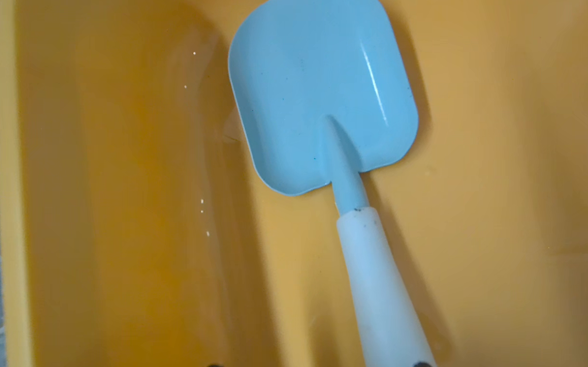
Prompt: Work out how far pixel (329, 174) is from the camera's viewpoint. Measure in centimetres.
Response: 14

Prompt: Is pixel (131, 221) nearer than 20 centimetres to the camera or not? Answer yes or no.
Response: Yes

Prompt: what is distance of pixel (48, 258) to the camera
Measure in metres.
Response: 0.10

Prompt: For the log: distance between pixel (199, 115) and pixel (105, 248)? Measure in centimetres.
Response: 7

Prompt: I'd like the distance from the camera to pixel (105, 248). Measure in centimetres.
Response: 11

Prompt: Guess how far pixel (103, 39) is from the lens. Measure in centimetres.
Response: 13

